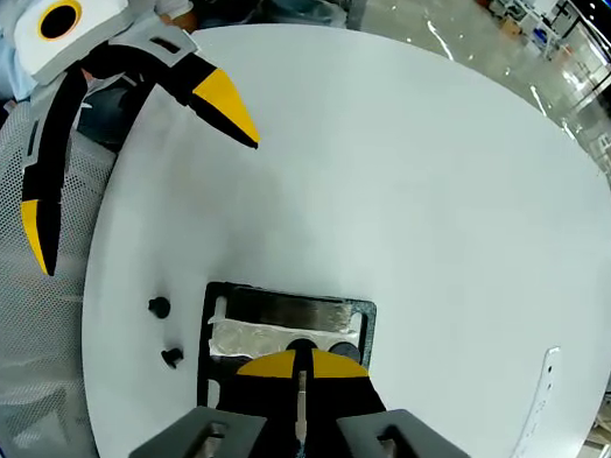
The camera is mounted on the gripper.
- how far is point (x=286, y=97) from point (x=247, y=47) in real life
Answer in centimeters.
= 12.5
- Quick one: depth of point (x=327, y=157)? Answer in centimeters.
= 21.9
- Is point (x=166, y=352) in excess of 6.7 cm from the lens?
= yes
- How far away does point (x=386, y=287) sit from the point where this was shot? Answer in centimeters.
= 19.3
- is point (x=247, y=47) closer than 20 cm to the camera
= no
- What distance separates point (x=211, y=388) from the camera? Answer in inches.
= 6.3
